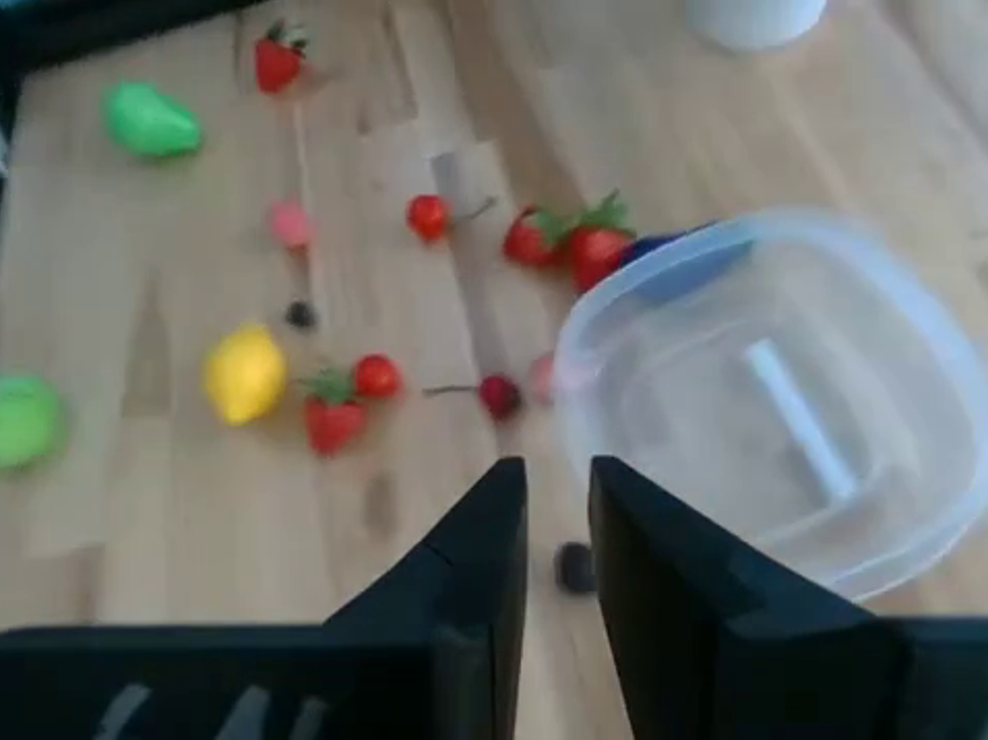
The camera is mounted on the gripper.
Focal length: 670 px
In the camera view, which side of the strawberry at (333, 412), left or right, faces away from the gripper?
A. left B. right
A. left
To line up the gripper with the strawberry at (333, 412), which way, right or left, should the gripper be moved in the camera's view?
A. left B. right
A. left
